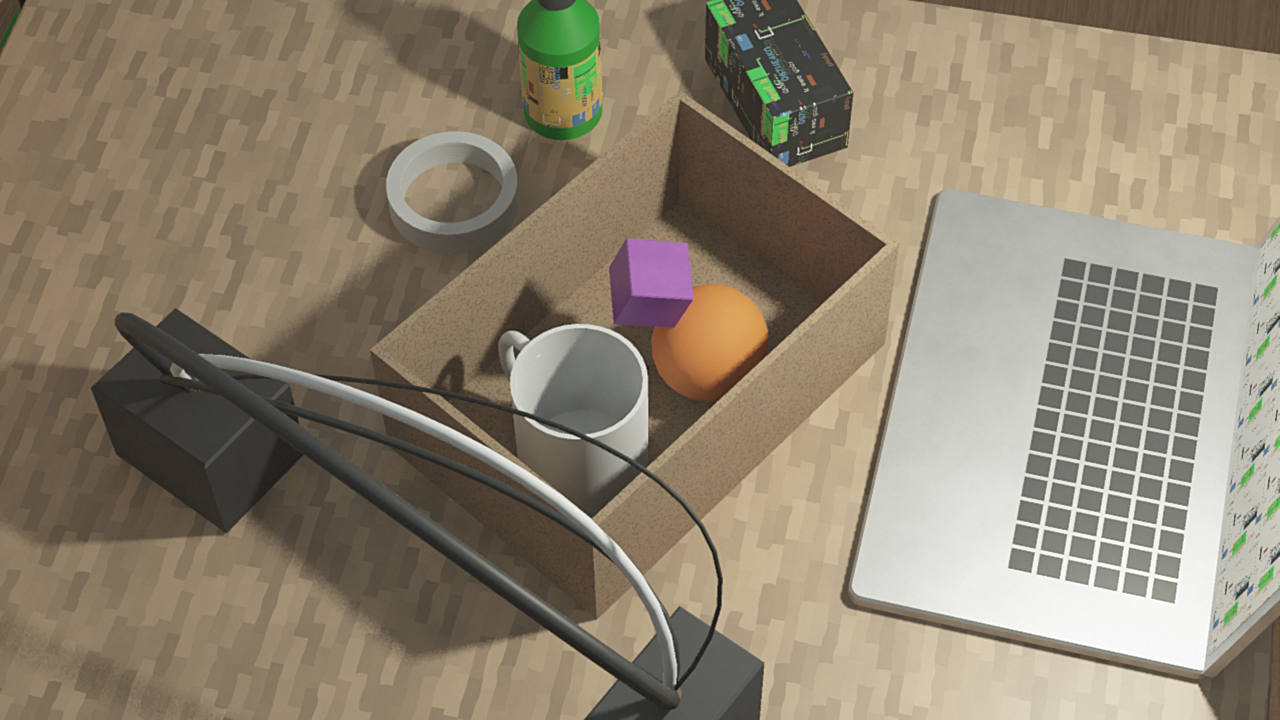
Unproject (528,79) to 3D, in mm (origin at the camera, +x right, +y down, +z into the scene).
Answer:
(-83, -209, 1688)

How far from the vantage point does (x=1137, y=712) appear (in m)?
1.463

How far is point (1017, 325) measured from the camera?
161.7 cm

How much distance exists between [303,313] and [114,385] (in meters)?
0.182

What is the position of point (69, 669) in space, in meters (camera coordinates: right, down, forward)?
(-0.374, 0.203, 1.486)

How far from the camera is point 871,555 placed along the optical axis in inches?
59.63

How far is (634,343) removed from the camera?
162.2cm

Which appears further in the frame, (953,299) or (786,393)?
(953,299)

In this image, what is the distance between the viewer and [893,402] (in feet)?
5.190

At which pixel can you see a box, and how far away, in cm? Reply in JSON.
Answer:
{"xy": [778, 78], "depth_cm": 167.7}

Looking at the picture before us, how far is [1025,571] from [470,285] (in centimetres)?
41.6

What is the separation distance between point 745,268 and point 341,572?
0.373 metres

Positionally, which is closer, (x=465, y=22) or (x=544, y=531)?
(x=544, y=531)

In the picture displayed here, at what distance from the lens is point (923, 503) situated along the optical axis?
60.49 inches

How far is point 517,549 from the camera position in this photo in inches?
60.07

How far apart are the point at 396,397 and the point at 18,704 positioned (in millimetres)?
315

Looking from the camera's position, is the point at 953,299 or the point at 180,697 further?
the point at 953,299

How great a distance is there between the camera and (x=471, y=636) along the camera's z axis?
149.7cm
